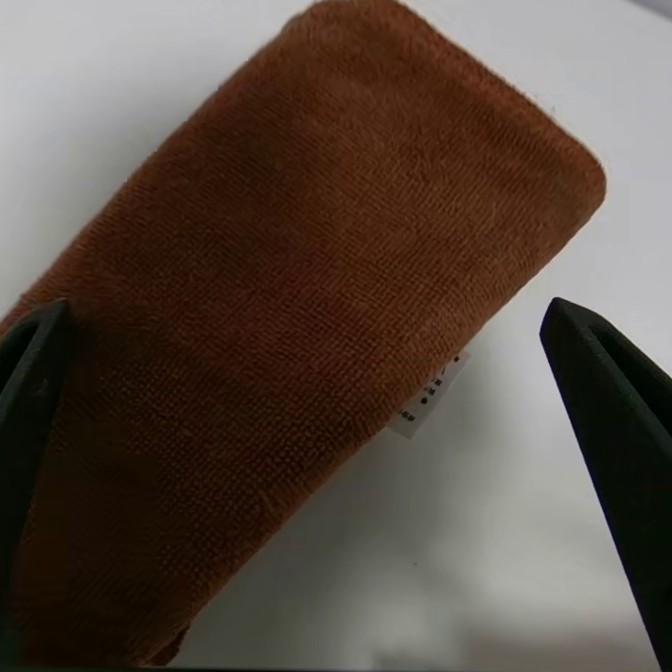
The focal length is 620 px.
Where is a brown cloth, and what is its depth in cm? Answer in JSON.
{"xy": [312, 244], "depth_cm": 14.1}
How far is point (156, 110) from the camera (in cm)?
21.6
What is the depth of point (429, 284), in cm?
14.0
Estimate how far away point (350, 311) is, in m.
0.137
